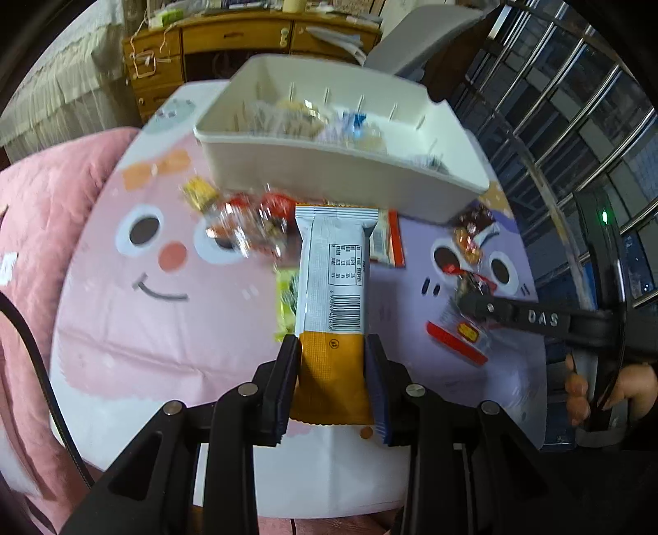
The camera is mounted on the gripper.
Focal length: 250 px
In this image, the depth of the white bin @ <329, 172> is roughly 0.23 m.
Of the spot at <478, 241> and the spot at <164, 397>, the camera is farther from the spot at <478, 241>.
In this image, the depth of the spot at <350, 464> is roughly 0.19 m.
